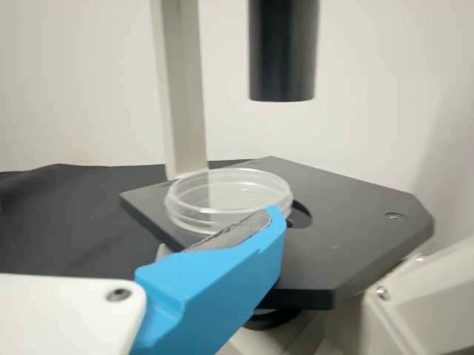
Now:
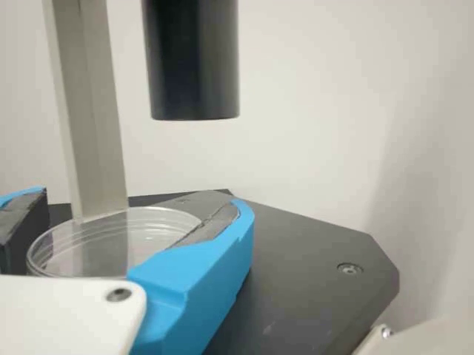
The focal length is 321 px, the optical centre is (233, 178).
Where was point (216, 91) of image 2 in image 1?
[298, 78]
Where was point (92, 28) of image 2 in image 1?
[190, 29]
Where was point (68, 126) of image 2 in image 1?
[167, 106]
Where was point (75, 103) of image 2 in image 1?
[173, 88]
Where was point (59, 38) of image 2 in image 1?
[167, 37]
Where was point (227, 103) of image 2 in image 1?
[305, 87]
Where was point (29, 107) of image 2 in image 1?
[101, 95]
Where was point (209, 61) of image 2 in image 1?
[296, 56]
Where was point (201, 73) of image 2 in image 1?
[289, 65]
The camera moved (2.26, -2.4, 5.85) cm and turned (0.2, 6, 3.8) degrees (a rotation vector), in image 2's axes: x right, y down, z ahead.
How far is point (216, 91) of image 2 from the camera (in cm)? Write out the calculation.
Same point in image 1: (298, 78)
Lens distortion: small
Corrected for the turn = (298, 78) rotated by (-0.2, -6, -3.8) degrees = (257, 78)
Shift in x = 257 − 216 = 41 px
Pixels from centre = 257 − 233 = 24 px
Depth = (focal length × move right − pixels from centre × move ahead) / shift = (321 × 2.26 − 24 × 5.85) / 41 = (725.46 − 140.4) / 41 = 585.06 / 41 = 14.3 cm
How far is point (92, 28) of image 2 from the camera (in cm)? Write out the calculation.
Same point in image 1: (190, 29)
Lens distortion: small
Corrected for the turn = (190, 29) rotated by (-0.2, -6, -3.8) degrees = (145, 32)
Shift in x = 145 − 92 = 53 px
Pixels from centre = 145 − 233 = -88 px
Depth = (focal length × move right − pixels from centre × move ahead) / shift = (321 × 2.26 − (-88) × 5.85) / 53 = (725.46 − (-514.8)) / 53 = 1240.26 / 53 = 23.4 cm
